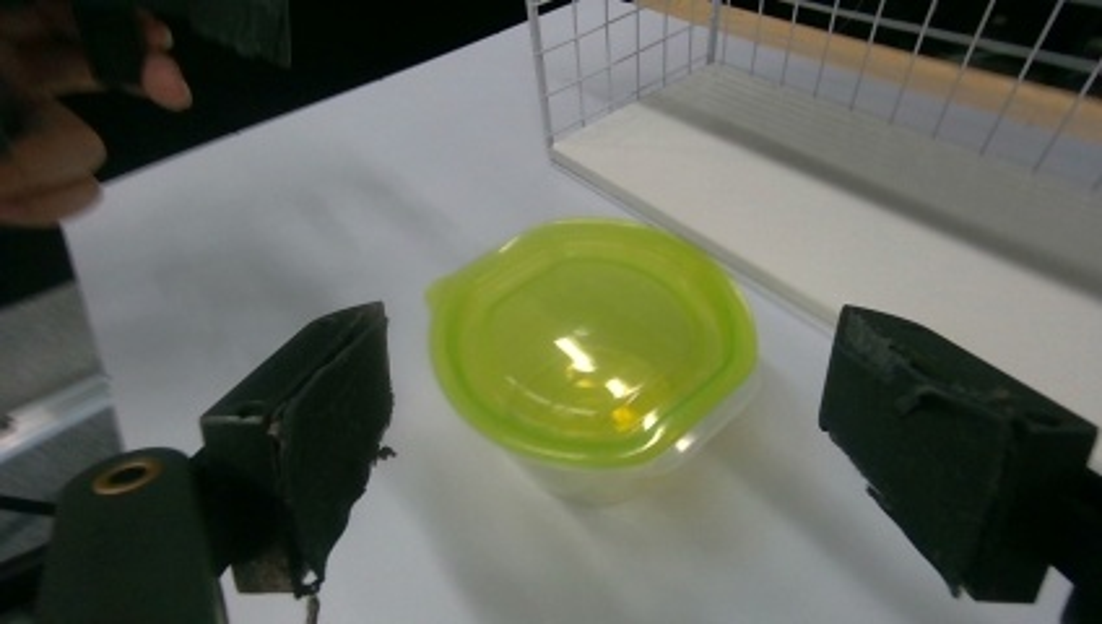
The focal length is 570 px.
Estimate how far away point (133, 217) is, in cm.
37.9
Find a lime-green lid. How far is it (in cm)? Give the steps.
Location: (593, 341)
Edges: (460, 415), (723, 272)
Size in the image = √((723 − 460)² + (415 − 272)²) = 299 px
True size ≈ 10.1 cm
Distance = focal length × true size ÷ size in the image = 570 × 10.1 ÷ 299 = 19.3 cm
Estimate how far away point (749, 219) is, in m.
0.290
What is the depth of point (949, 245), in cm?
26.2
